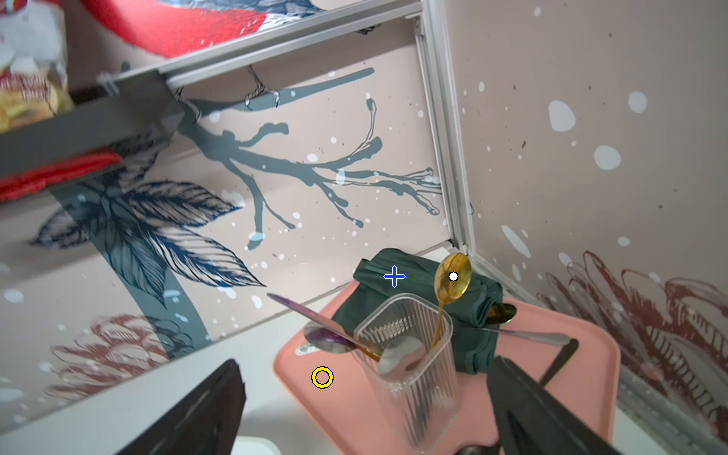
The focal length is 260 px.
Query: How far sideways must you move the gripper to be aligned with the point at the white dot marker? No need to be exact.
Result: Right 9 centimeters.
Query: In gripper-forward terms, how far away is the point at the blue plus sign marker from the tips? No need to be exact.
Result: 32 centimeters.
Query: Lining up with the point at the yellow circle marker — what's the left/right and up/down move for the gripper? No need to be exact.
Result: Left 6 centimeters, then down 25 centimeters.
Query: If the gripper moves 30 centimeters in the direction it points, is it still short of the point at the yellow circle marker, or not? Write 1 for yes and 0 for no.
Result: 0
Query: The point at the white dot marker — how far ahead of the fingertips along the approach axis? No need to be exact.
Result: 14 centimeters.
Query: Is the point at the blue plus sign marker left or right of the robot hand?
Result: Right.
